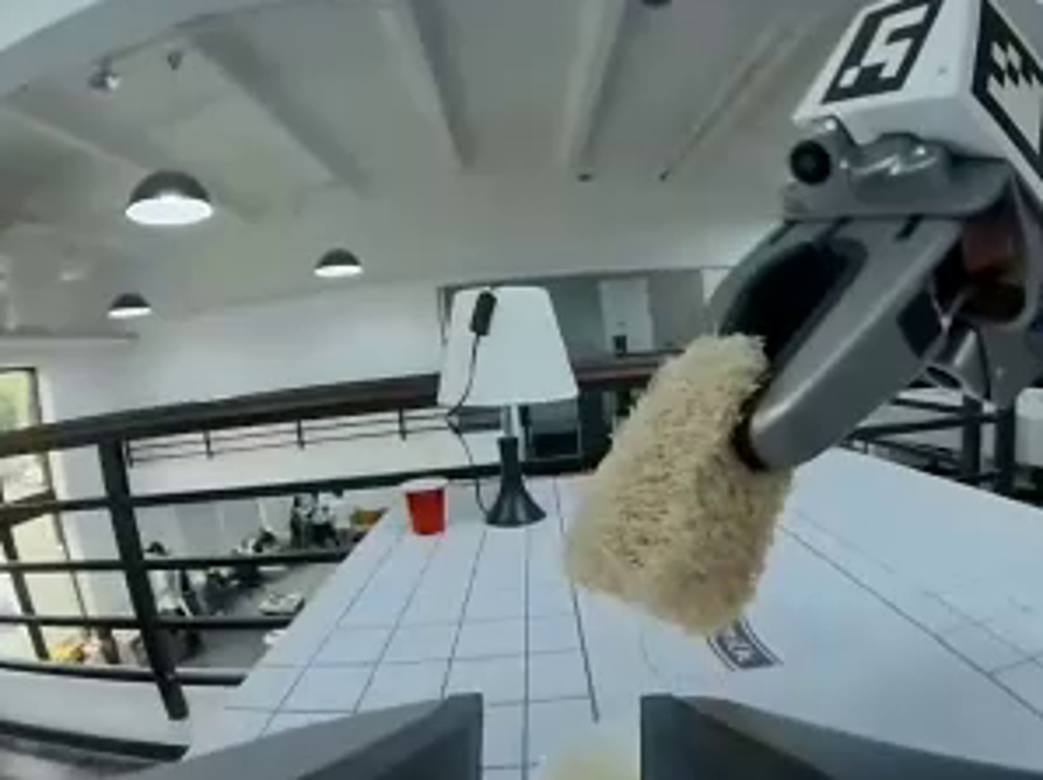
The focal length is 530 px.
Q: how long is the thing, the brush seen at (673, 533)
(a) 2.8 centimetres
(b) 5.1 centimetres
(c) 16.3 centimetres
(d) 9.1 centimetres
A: d
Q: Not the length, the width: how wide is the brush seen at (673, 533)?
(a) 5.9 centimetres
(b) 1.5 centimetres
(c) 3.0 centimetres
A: a
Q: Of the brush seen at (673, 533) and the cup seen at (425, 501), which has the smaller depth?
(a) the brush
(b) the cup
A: a
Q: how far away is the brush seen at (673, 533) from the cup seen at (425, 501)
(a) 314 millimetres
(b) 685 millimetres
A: b
